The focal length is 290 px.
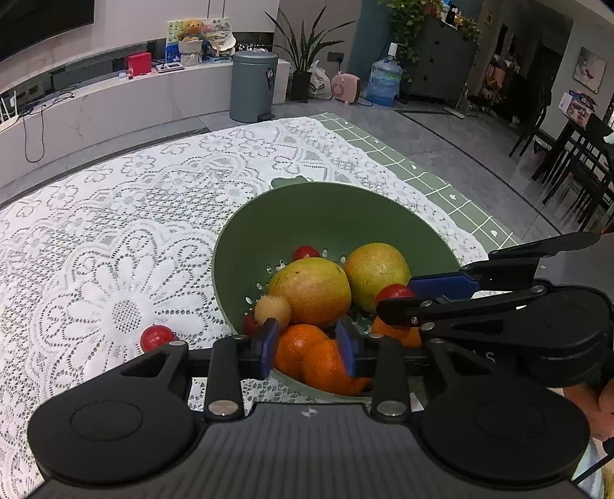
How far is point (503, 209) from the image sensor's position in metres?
1.394

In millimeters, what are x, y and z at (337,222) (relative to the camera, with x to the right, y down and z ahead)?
(29, -35, 287)

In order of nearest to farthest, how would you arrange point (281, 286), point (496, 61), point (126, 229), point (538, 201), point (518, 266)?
point (518, 266) < point (281, 286) < point (126, 229) < point (538, 201) < point (496, 61)

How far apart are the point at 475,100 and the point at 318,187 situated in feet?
14.860

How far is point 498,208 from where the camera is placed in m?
1.388

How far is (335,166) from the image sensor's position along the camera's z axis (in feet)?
1.477

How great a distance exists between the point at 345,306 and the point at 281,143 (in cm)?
35.9

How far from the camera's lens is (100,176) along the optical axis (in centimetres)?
35.3

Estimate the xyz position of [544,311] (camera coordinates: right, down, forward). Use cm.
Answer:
(9.3, 2.2, 8.2)

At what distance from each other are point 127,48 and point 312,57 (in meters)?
1.228

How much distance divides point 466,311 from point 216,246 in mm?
159

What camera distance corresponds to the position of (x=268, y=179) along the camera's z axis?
397 mm

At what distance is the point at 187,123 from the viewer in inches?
55.42

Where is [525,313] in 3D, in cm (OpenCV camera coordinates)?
(8.6, 2.2, 8.8)

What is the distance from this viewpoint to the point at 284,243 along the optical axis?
27.5 centimetres

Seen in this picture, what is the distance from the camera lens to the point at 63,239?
10.42 inches

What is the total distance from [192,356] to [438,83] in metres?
3.288

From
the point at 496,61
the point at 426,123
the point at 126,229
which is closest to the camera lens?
the point at 126,229

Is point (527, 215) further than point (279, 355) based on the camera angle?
Yes

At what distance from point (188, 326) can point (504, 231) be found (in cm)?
50.7

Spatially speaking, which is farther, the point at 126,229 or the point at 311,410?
the point at 126,229

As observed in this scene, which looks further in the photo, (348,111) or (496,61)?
(496,61)

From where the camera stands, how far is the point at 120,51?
3.529 ft
